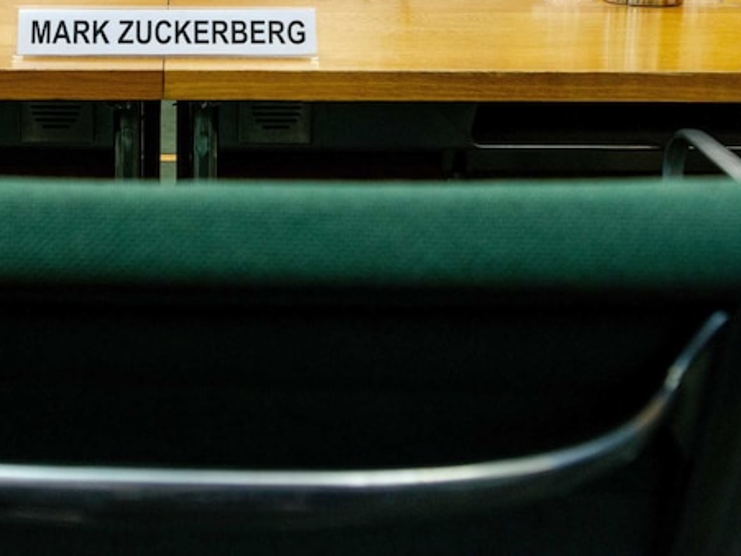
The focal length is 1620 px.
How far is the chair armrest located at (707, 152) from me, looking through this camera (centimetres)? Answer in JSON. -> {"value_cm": 157.5}
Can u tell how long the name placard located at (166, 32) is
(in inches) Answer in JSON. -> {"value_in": 12.0}
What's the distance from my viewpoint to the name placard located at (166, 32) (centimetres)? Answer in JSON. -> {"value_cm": 165.4}
